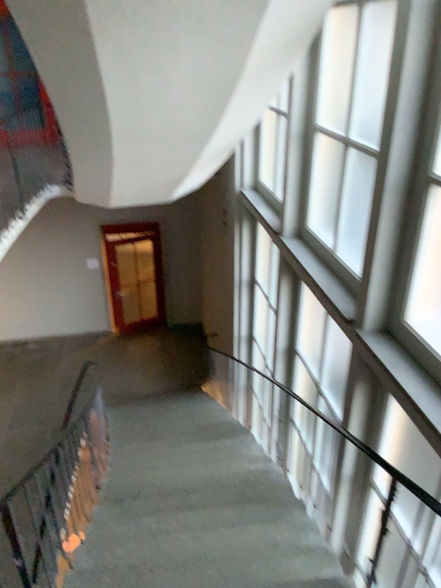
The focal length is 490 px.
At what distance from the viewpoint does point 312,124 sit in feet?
13.0

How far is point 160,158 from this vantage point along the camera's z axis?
4082 mm

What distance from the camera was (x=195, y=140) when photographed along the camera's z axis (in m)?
3.70

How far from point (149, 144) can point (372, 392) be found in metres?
2.39

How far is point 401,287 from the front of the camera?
2.74 metres

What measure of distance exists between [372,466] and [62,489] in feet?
5.77

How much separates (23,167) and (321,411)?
364cm

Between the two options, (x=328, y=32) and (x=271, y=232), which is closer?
(x=328, y=32)

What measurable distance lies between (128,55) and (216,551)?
2.95 metres

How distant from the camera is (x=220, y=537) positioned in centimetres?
330

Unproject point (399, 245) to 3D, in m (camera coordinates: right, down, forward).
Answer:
(0.99, -0.23, 2.68)

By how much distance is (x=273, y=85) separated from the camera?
9.99 ft

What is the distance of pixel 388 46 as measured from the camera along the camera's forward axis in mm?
2705

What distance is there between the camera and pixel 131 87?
2725 millimetres

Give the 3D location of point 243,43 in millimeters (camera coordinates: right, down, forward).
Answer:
(116, -1179, 2357)

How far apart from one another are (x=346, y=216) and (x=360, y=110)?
2.48 ft

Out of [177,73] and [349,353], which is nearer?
[177,73]

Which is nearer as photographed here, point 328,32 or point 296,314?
point 328,32

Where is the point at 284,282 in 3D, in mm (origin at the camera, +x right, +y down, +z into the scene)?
(644, -50, 4812)

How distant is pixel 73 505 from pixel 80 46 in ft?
8.34

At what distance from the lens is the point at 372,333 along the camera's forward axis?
117 inches

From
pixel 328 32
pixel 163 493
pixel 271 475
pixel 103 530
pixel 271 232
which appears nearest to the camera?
pixel 328 32

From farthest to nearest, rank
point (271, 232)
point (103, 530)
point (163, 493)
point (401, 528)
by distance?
1. point (271, 232)
2. point (163, 493)
3. point (103, 530)
4. point (401, 528)
